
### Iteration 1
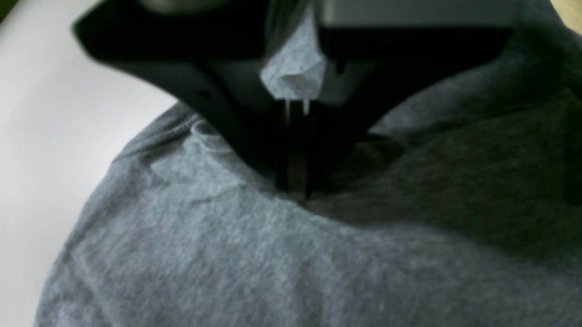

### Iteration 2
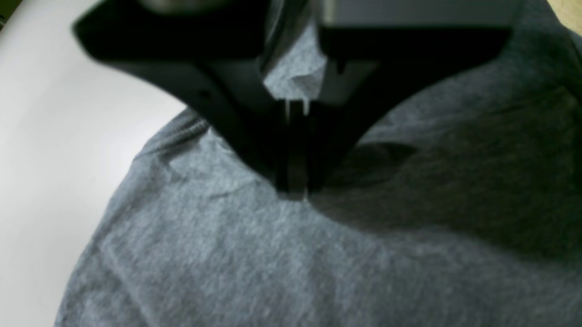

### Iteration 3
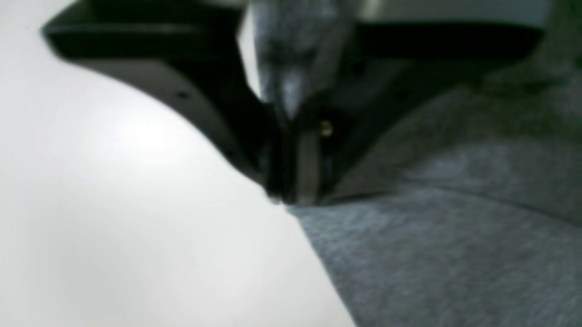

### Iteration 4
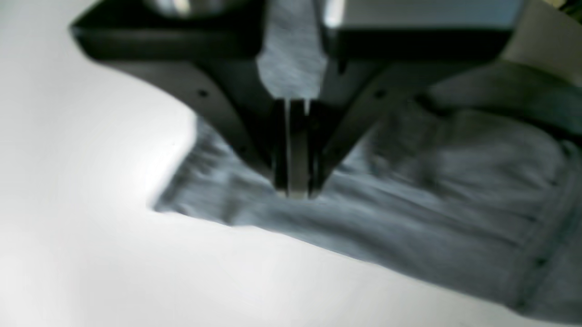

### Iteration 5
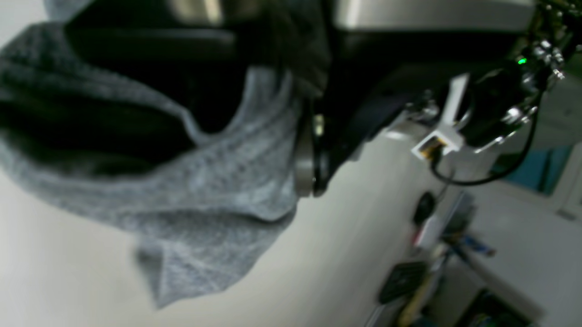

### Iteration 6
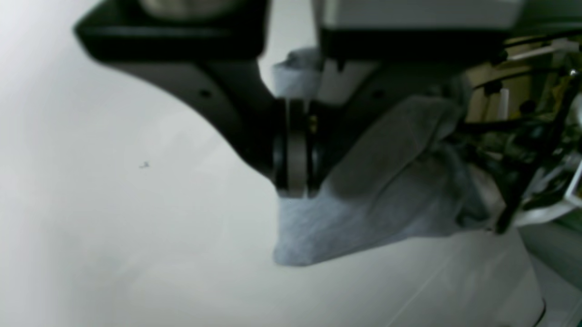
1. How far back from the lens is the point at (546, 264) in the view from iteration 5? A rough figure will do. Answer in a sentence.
The point at (546, 264) in the view from iteration 5 has a depth from the camera of 102 cm.
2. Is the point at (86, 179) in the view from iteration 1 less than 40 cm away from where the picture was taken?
Yes
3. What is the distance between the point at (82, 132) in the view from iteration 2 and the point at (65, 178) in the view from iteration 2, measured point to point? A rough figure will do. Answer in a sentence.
The distance of the point at (82, 132) in the view from iteration 2 from the point at (65, 178) in the view from iteration 2 is about 5 cm.
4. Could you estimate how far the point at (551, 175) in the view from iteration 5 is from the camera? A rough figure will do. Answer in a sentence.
The depth of the point at (551, 175) in the view from iteration 5 is 110 cm.
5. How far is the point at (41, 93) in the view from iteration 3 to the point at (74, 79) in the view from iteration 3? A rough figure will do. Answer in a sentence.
Between the point at (41, 93) in the view from iteration 3 and the point at (74, 79) in the view from iteration 3, the distance is 2 cm.
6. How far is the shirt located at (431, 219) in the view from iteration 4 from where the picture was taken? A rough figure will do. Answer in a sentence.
Relative to the camera, the shirt located at (431, 219) in the view from iteration 4 sits at a depth of 20 cm.
